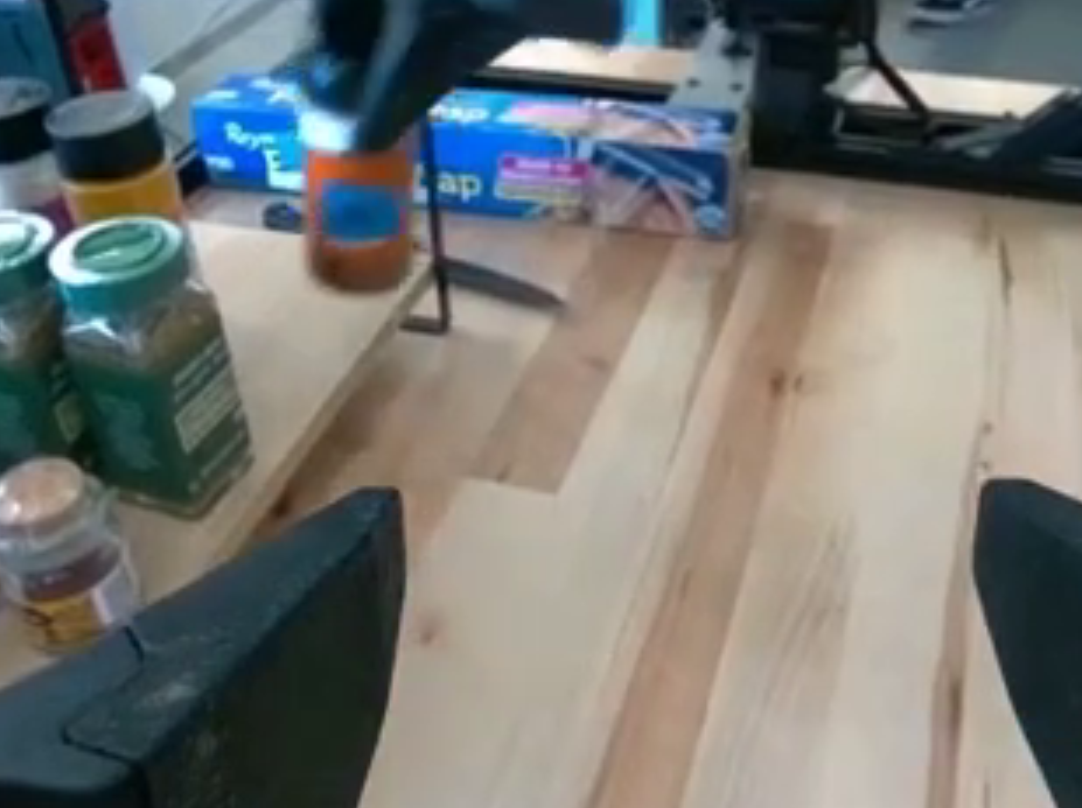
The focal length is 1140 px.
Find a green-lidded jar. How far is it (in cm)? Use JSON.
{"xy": [141, 337], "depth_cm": 38.5}
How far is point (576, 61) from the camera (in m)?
0.905
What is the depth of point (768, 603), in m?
0.450
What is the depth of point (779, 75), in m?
0.719
